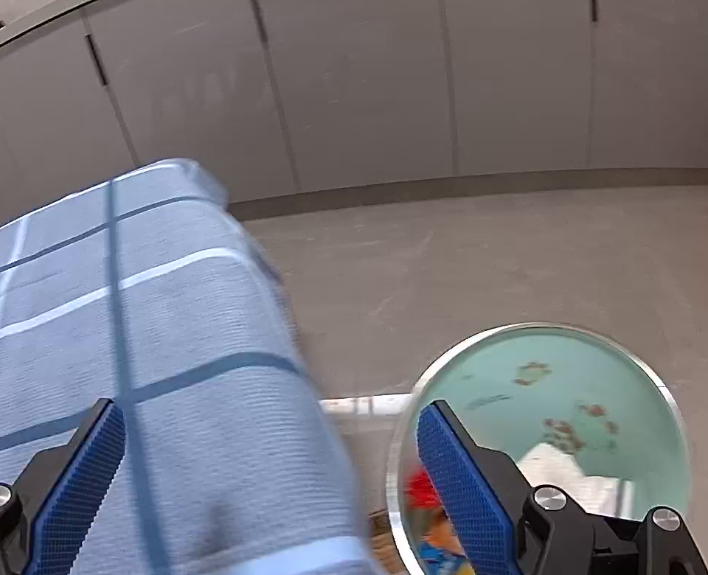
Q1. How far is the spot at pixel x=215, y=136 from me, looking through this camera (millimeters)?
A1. Somewhere near 1089 millimeters.

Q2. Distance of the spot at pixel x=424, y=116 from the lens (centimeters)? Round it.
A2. The depth is 107 centimeters.

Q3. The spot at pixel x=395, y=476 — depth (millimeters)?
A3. 260 millimeters, roughly.

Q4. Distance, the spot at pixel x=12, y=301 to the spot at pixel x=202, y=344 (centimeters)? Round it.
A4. Around 19 centimeters, point to point.

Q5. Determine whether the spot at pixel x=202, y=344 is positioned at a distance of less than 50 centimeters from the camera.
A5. Yes

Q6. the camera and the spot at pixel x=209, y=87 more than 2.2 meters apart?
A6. No

